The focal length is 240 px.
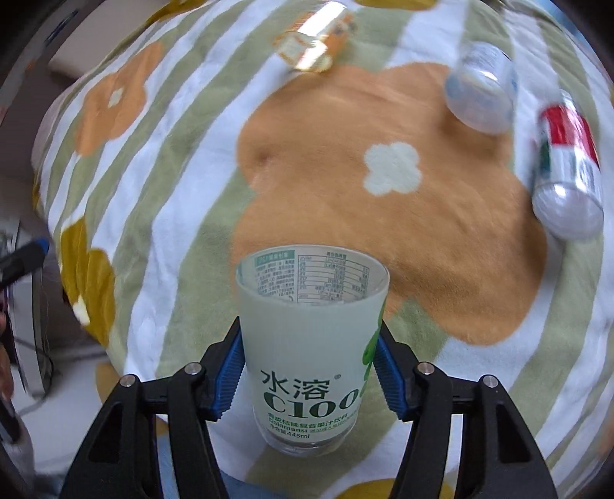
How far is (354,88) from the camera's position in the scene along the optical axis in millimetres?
152

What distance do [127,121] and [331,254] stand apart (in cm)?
35.8

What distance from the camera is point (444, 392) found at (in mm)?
63

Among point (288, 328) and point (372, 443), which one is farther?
point (372, 443)

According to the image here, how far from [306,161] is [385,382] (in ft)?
0.47

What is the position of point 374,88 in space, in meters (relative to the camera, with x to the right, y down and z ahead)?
(0.055, -0.141, 0.148)

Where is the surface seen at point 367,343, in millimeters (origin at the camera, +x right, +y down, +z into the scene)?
(24, 32, 87)

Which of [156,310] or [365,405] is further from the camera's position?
[156,310]

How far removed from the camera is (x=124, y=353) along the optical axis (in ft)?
0.61

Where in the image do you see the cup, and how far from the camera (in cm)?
[311,346], 7.9 cm

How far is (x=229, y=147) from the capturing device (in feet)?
0.58

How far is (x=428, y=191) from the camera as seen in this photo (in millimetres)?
131

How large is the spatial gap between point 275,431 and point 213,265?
0.12 m

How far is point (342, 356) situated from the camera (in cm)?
8.2

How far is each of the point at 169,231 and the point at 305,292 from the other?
14.2 centimetres

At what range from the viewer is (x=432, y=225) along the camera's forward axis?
129 mm

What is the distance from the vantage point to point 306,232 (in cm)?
15.1

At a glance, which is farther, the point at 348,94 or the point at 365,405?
the point at 348,94
